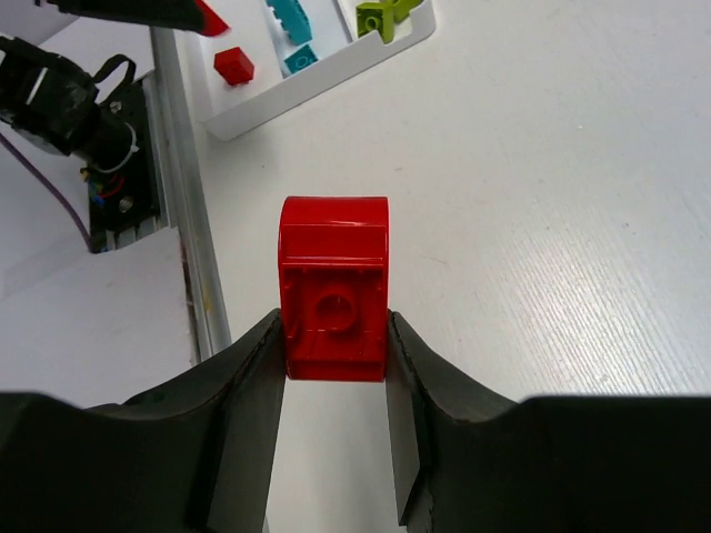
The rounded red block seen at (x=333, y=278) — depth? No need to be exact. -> Around 13 centimeters
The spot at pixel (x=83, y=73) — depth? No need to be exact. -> Around 43 centimeters
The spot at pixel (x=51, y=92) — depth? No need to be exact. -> Around 40 centimeters
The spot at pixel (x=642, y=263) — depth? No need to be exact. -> Around 31 centimeters
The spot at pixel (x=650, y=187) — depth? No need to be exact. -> Around 32 centimeters
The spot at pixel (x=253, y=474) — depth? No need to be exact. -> Around 10 centimeters
